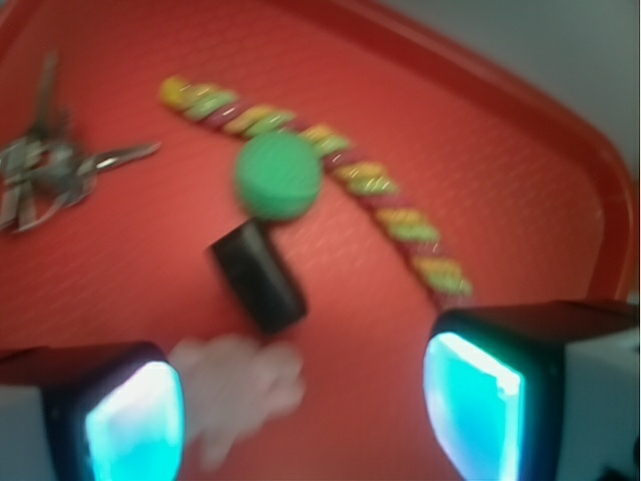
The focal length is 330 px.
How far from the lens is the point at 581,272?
0.580 ft

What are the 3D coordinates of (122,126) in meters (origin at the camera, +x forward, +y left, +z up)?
(0.165, 0.093, 0.061)

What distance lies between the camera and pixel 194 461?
0.464ft

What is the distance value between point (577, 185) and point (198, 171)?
8.42 inches

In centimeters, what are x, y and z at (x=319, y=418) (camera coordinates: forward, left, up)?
(15.7, -0.8, -8.3)

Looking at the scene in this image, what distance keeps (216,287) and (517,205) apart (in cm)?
16.6

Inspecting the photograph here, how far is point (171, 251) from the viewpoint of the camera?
6.31 inches

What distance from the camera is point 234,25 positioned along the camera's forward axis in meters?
0.174

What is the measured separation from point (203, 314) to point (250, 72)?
0.127 m

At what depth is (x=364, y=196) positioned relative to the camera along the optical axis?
0.542 feet

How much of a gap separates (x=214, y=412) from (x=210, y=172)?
0.111m

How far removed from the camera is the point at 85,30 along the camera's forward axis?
0.553ft

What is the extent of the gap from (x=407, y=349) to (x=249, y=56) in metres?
0.173

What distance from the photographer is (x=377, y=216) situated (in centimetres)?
16.8

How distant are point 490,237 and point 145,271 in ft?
0.584

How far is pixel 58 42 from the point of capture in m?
0.167

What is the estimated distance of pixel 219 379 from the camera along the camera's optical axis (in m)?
0.138

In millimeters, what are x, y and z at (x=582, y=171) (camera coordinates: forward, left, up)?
(181, -164, 43)
